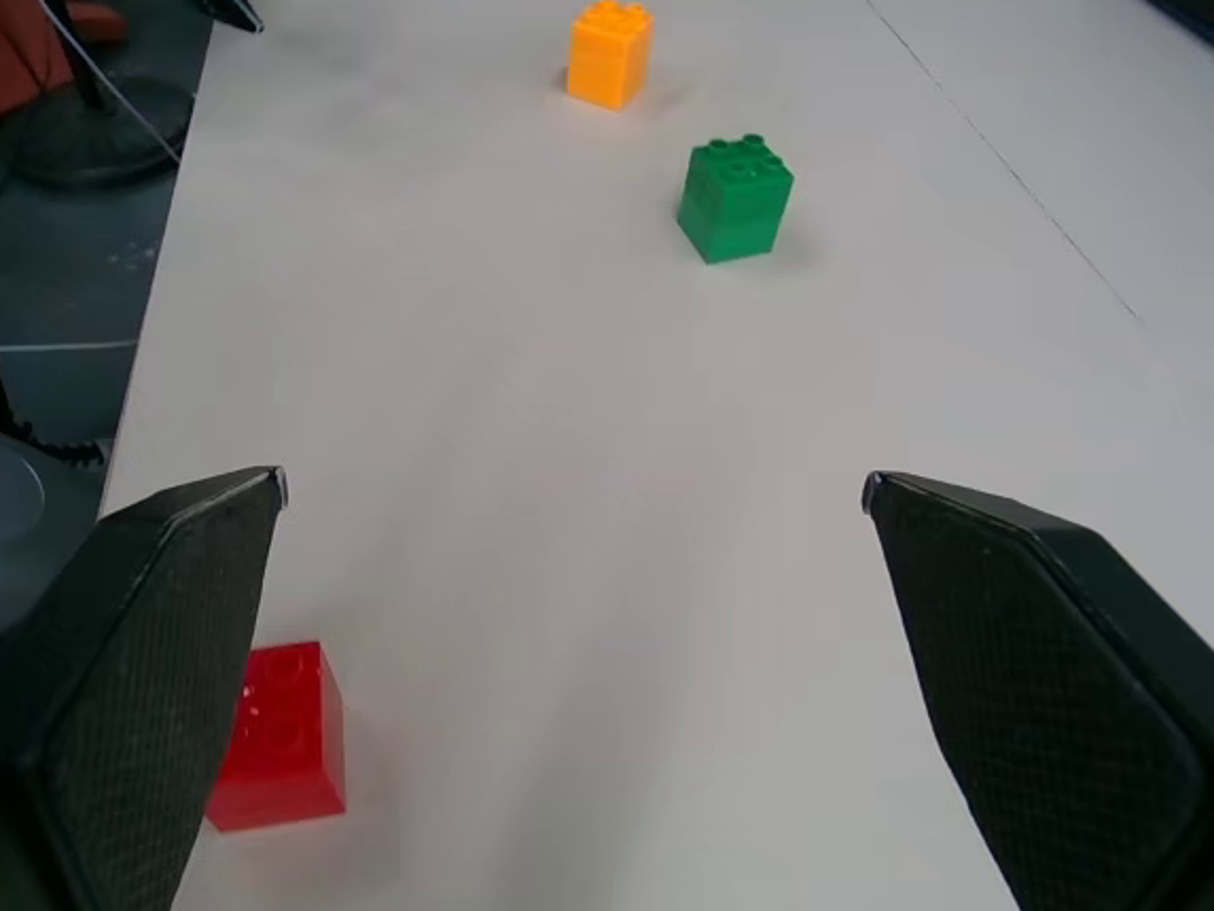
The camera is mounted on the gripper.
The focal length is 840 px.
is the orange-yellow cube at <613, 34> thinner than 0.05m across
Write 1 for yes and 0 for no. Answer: 1
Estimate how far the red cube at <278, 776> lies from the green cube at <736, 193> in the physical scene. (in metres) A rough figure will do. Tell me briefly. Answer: Approximately 0.26m.
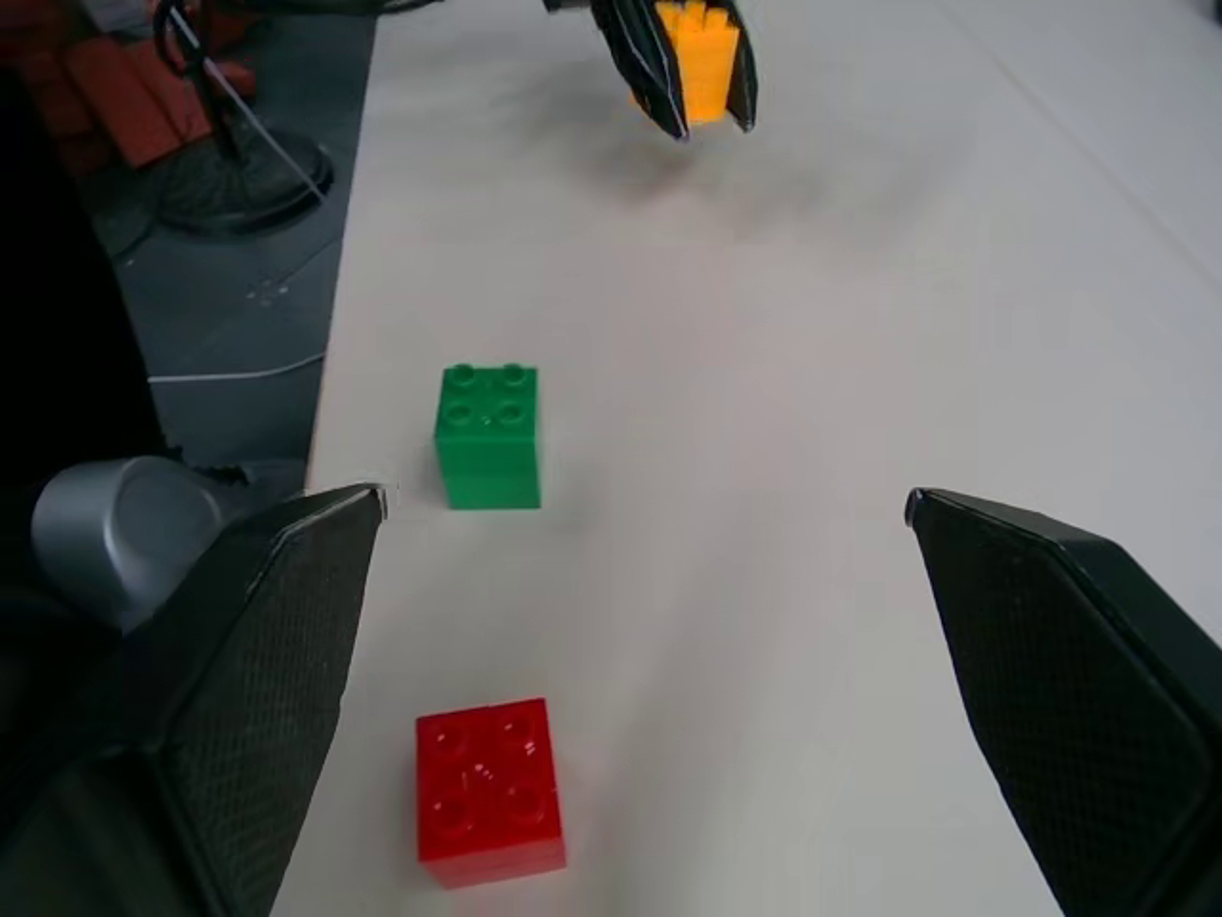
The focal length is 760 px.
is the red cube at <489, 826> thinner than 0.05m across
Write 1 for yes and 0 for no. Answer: 1
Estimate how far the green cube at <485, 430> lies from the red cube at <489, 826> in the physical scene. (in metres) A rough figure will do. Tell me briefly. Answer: Approximately 0.11m.
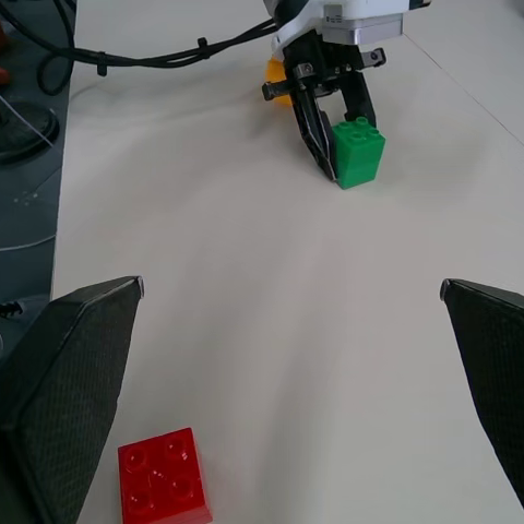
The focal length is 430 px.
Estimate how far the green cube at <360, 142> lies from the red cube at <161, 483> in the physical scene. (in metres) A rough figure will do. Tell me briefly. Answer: Approximately 0.24m.
